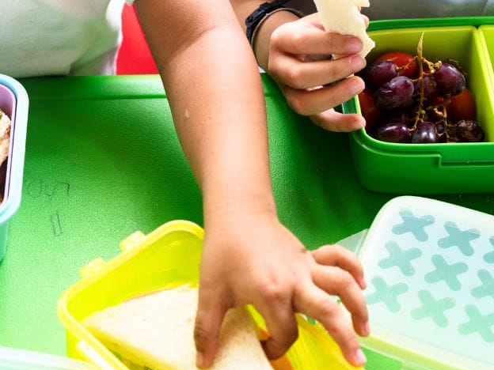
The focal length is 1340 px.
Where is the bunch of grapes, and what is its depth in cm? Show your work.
Position in the image: (417, 100)
Endpoints: (366, 84), (484, 132)
Apparent span = √((484 - 366)² + (132 - 84)²) = 127 px
True span ≈ 7.9 cm
Depth = focal length × true span / apparent span = 1340 × 7.9 / 127 = 83.4 cm
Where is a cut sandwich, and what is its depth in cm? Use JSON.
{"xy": [177, 353], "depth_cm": 71.6}
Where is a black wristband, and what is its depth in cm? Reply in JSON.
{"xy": [271, 10], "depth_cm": 88.7}
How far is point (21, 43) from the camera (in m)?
0.892
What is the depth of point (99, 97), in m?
0.871
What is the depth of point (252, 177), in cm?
75.8
